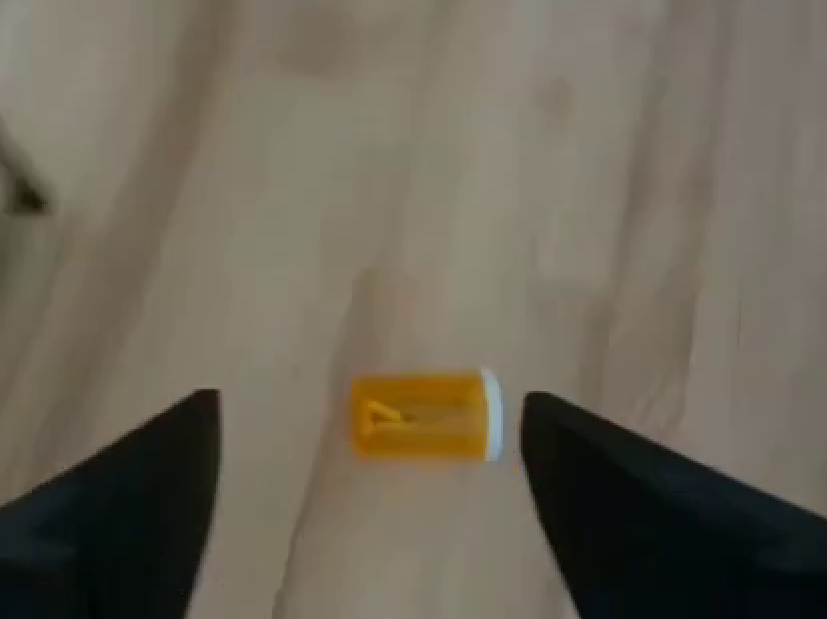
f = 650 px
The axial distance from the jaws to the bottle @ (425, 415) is 17.8 cm.
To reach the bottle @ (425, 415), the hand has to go right.
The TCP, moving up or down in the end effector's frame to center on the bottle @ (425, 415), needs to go 9.5 cm down.
